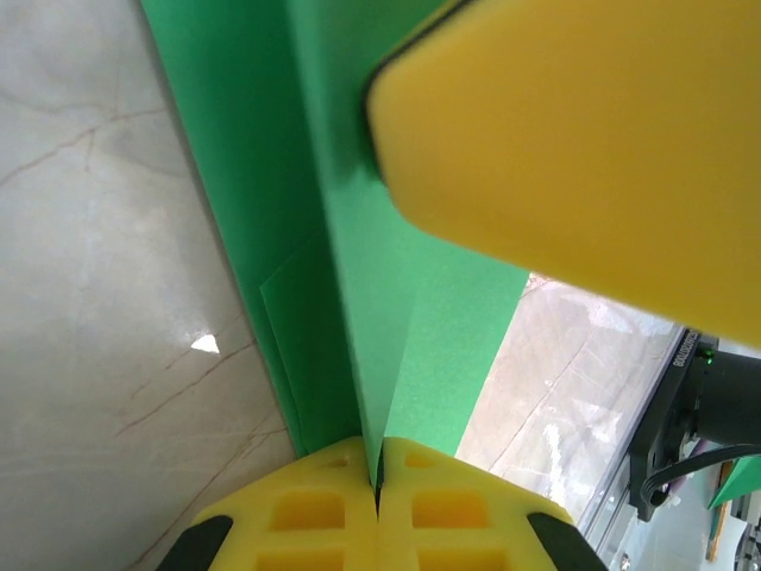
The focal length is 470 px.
In the plane normal to the approach direction, the tool must move to align with the green sheet seen at (x=268, y=77) by 1.5 cm to the left and 7.0 cm up.
